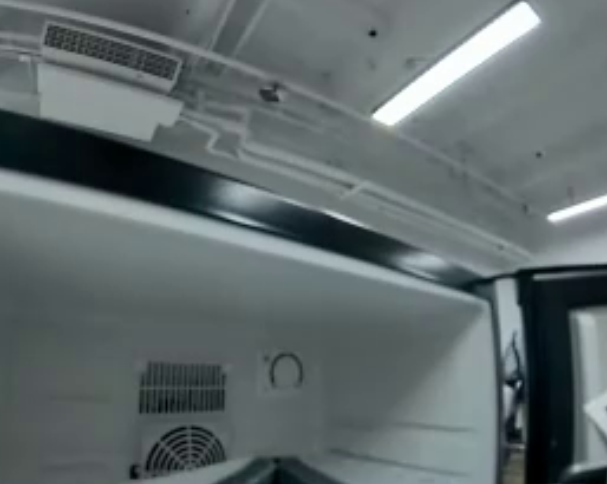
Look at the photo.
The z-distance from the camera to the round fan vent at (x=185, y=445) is 0.284m.
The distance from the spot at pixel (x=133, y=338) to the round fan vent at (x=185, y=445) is 0.112m.
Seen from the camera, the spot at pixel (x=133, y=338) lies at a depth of 0.285m.
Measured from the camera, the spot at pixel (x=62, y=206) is 0.103m away.
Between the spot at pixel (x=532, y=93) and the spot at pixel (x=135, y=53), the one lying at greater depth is the spot at pixel (x=532, y=93).
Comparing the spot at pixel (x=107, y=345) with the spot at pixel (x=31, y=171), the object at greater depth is the spot at pixel (x=107, y=345).
